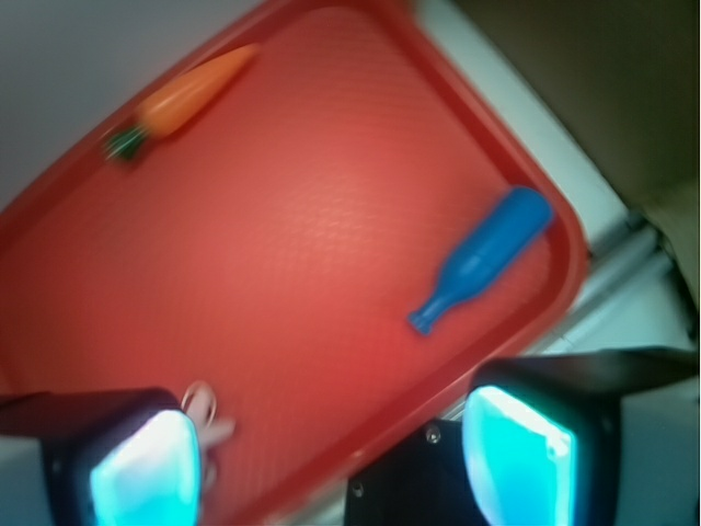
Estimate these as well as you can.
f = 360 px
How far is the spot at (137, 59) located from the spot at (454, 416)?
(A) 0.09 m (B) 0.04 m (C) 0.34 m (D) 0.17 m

C

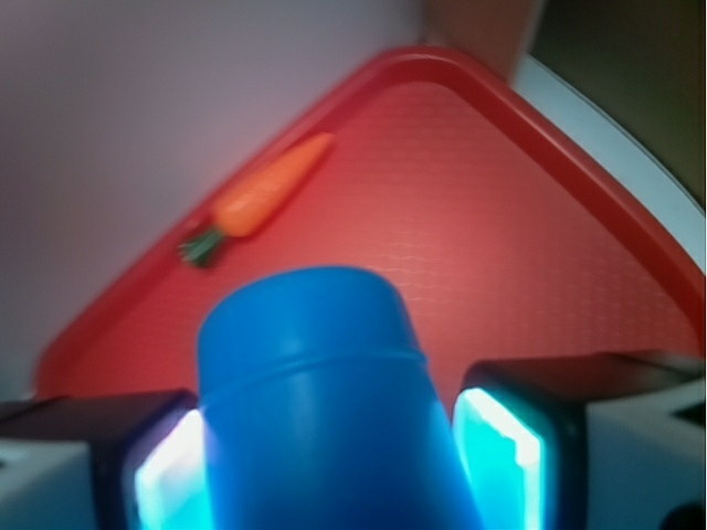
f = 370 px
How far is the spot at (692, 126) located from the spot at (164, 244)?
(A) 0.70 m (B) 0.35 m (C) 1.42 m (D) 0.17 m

B

